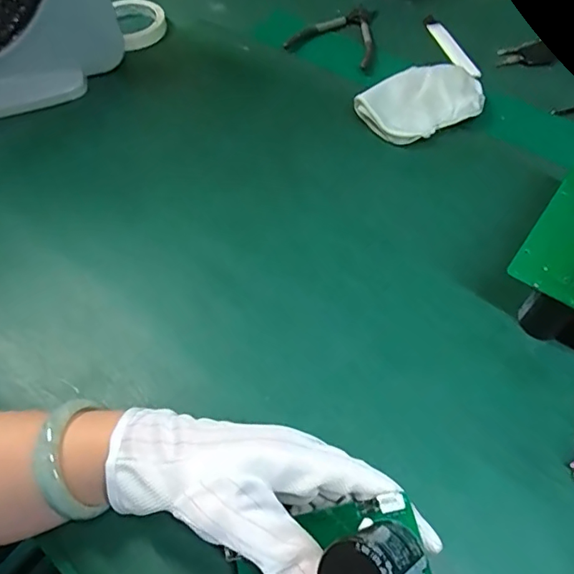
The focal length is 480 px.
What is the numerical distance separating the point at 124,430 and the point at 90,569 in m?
0.094

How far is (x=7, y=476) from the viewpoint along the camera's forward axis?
0.278 meters

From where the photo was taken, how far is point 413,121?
0.511 m

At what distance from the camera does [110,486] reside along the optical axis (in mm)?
267

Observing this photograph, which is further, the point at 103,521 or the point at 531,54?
the point at 531,54

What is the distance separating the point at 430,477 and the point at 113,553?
210mm

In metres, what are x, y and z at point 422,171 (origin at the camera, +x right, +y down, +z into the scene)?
(0.136, -0.116, 0.482)

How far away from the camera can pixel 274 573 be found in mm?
236

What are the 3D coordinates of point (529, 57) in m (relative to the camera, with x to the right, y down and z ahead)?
(0.291, -0.275, 0.575)

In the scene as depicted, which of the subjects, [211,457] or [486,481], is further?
[486,481]

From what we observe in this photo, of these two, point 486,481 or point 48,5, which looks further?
point 48,5

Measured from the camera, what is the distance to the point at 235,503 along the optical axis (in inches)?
9.54

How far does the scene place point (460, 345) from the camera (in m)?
0.381

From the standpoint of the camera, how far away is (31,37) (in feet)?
1.657

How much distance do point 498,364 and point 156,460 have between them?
0.260 metres

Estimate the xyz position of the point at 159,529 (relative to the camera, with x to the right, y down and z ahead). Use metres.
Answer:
(-0.078, 0.148, 0.295)

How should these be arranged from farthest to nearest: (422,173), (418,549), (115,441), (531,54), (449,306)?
(531,54), (422,173), (449,306), (115,441), (418,549)

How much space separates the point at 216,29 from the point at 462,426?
55.5 cm

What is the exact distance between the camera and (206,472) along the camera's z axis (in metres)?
0.247

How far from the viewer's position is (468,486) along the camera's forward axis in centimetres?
32.8

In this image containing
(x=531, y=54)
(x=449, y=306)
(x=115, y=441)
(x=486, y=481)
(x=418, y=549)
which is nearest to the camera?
(x=418, y=549)

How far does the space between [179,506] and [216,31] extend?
577 millimetres

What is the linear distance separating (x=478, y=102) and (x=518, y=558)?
0.419 m
